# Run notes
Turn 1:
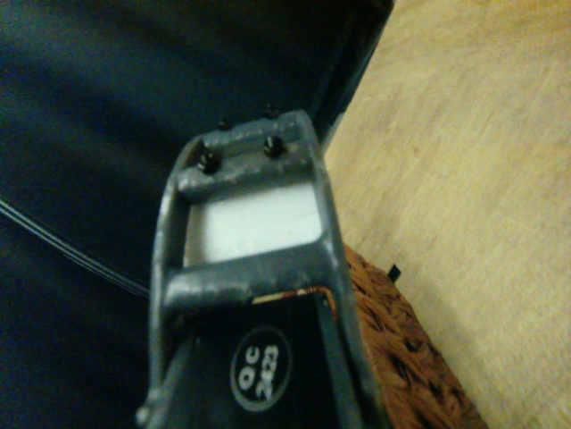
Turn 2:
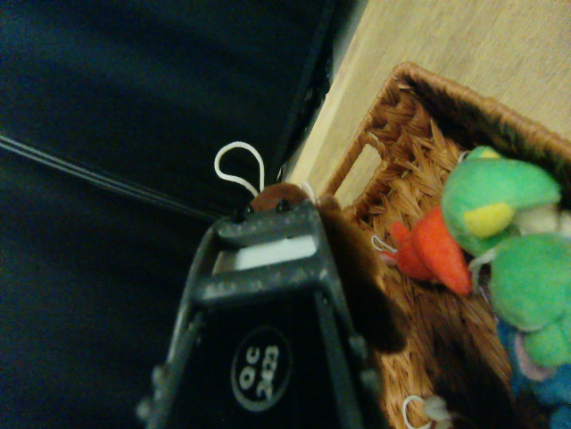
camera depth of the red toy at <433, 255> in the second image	0.175 metres.
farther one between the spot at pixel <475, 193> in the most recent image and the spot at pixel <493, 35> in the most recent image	The spot at pixel <493, 35> in the most recent image.
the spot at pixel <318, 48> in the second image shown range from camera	0.640 metres.
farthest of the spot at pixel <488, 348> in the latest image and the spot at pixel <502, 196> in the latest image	The spot at pixel <488, 348> in the latest image.
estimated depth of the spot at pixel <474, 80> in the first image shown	0.240 metres.
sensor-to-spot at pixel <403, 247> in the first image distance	0.260 metres.
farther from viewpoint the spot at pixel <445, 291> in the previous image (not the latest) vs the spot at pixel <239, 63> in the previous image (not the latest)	The spot at pixel <239, 63> in the previous image (not the latest).
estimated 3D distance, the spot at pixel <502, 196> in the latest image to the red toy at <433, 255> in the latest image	0.060 metres.
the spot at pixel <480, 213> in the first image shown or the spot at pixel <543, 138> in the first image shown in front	The spot at pixel <543, 138> in the first image shown.
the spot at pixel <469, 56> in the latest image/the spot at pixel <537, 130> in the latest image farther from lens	The spot at pixel <469, 56> in the latest image.
